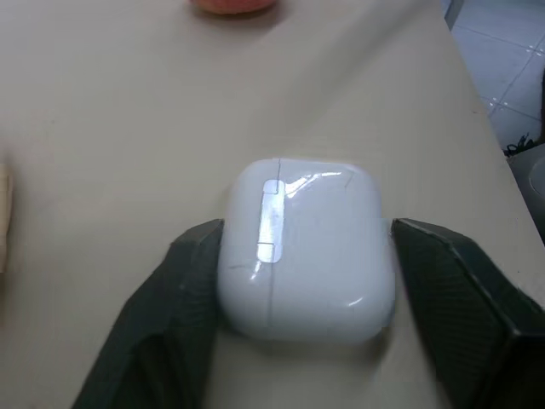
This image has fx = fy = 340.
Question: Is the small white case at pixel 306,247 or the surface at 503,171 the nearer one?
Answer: The small white case at pixel 306,247.

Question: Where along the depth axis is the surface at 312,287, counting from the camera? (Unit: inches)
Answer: 3.0 in.

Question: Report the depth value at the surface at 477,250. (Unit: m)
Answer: 0.073 m.

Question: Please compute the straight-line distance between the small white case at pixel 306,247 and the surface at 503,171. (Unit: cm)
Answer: 10.2 cm.

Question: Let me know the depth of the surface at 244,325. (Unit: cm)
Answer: 7.8 cm.

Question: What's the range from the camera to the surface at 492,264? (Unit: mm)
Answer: 69 mm.

